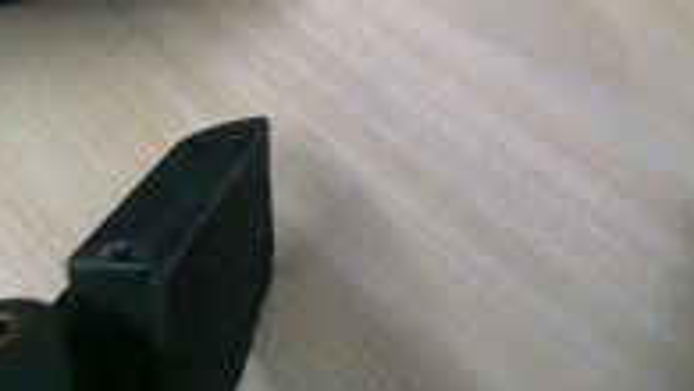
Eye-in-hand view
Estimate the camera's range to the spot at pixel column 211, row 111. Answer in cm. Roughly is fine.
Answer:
12 centimetres.
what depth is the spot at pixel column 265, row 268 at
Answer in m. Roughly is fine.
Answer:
0.11 metres.
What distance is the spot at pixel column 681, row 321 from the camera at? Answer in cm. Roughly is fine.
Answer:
10 centimetres.
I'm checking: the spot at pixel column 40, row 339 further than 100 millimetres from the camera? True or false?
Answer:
False.
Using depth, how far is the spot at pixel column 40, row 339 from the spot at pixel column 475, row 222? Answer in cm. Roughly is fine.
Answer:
6 centimetres.
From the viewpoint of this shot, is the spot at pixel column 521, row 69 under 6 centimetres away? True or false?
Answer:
False.
